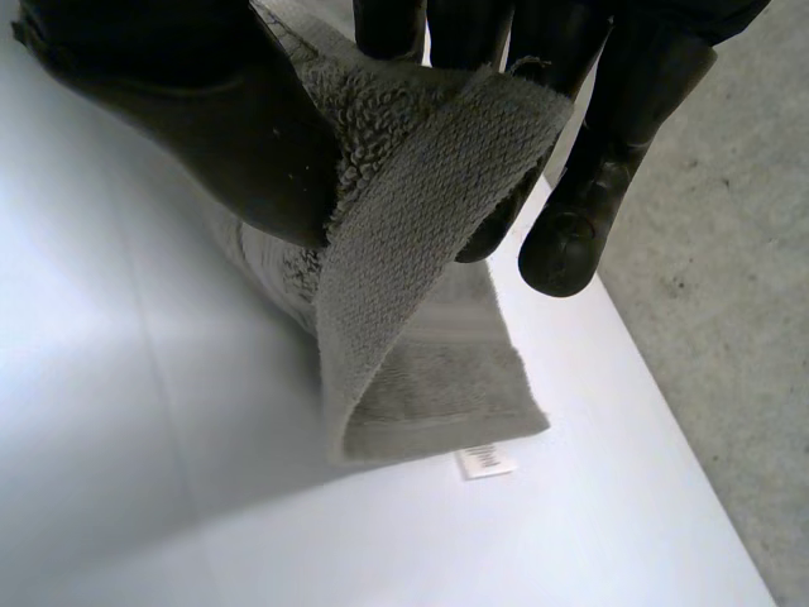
> In the real world, how wide is the white label?
0.8 in
> I'd like the distance from the camera to the white label.
A) 20.1 in
B) 13.1 in
C) 8.5 in
B
